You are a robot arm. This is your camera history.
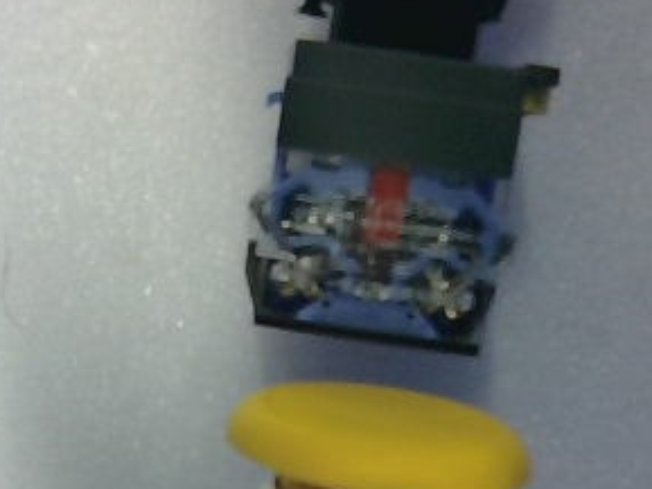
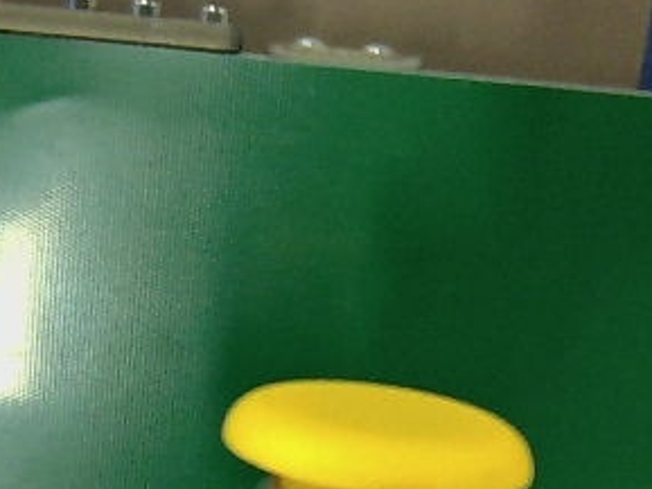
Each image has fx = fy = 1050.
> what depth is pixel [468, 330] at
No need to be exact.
About 23 centimeters
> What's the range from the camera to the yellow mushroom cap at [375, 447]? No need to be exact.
About 14 centimeters
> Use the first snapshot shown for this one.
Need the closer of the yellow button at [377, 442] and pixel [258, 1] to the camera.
The yellow button at [377, 442]
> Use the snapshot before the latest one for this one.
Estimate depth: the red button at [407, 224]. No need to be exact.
About 15 centimeters
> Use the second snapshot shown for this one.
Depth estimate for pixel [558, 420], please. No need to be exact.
About 24 centimeters
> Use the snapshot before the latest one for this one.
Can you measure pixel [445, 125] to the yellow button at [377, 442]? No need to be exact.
About 4 centimeters
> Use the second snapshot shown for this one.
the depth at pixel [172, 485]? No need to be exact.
About 23 centimeters
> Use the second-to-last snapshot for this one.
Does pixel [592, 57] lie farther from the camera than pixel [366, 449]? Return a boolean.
True
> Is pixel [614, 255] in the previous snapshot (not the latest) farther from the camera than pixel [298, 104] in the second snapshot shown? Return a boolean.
False
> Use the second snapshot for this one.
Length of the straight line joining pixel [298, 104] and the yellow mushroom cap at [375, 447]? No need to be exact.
About 11 centimeters
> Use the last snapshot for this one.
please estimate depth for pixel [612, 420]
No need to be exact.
About 24 centimeters
